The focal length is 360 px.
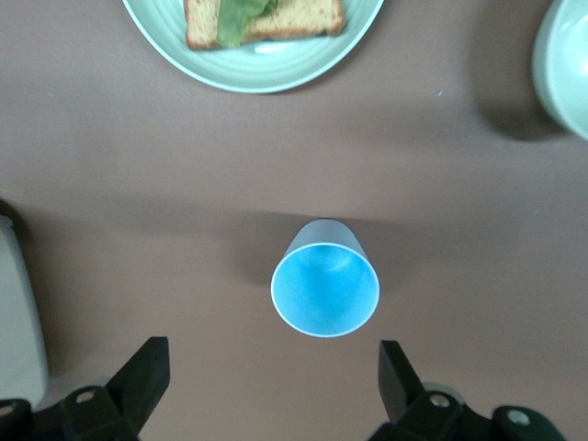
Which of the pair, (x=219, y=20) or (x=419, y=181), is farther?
(x=419, y=181)

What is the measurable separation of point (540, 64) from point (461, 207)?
0.396 ft

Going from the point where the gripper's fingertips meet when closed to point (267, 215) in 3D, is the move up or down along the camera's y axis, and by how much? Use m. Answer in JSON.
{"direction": "up", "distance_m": 0.070}

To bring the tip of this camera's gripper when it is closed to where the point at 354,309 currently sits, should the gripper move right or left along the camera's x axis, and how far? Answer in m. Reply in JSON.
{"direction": "right", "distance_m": 0.055}

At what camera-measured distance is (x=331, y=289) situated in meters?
0.314

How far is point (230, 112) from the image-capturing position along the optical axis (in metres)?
0.296

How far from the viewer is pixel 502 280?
13.09 inches

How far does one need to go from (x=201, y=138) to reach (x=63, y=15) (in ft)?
0.457

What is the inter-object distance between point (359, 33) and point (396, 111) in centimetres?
6.9

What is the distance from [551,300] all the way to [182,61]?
389mm

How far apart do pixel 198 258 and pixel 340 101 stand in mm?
194

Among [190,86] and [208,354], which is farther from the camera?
[208,354]

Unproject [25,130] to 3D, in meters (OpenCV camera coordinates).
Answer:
(-0.240, -0.084, 0.312)

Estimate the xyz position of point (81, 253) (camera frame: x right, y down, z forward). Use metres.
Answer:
(-0.215, 0.028, 0.352)

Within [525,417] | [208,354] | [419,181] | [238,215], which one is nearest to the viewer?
[525,417]

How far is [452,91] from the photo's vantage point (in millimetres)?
280

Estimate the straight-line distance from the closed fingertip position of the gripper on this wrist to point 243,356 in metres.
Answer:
0.237

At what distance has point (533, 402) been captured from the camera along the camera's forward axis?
0.378 m

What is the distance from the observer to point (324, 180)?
1.019 feet

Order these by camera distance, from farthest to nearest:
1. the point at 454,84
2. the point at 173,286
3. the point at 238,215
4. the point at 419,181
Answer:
the point at 173,286 > the point at 238,215 > the point at 419,181 > the point at 454,84

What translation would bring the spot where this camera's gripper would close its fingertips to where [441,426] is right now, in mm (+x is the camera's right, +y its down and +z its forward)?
(48, -9, -72)

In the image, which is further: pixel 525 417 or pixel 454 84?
pixel 454 84

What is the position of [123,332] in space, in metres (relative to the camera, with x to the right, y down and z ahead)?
(-0.187, 0.116, 0.382)

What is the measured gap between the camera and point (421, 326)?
13.99 inches

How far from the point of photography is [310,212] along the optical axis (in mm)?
321

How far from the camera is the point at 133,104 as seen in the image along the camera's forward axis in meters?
0.299

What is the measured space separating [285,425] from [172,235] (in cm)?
25.9
